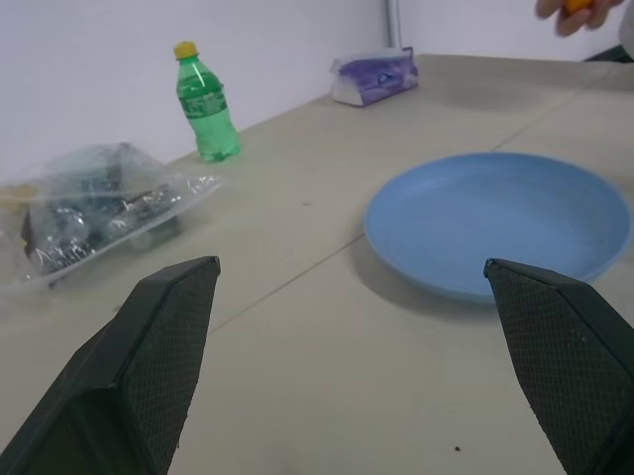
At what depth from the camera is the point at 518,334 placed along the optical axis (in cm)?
8.8

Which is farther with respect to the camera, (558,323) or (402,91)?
(402,91)

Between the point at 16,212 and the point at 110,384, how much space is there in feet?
1.586

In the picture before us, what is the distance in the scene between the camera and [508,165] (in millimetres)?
371

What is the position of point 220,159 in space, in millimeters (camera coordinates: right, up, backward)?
(-146, 120, -595)

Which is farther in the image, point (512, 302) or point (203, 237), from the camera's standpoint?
point (203, 237)

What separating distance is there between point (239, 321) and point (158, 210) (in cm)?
16.2

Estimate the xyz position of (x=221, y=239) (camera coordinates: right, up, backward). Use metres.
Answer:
(-0.098, -0.002, -0.405)

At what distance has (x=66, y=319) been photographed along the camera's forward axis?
35.0 centimetres

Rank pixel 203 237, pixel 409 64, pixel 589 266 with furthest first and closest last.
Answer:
1. pixel 409 64
2. pixel 203 237
3. pixel 589 266

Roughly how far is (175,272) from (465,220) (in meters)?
0.295

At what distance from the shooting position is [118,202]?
391mm

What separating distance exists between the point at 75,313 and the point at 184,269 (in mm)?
334

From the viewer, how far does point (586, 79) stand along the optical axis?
1.823ft

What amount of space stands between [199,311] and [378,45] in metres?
0.849

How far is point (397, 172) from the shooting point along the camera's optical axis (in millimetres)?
439

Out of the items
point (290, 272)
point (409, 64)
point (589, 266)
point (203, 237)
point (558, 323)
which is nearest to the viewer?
point (558, 323)

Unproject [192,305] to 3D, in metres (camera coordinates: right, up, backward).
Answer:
(-0.027, -0.014, -0.084)

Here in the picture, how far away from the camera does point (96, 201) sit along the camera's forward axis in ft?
1.313

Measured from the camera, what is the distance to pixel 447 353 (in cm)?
23.6

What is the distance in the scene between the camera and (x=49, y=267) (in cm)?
37.9

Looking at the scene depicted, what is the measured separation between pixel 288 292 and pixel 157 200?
0.179 metres

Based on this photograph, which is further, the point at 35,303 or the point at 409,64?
the point at 409,64
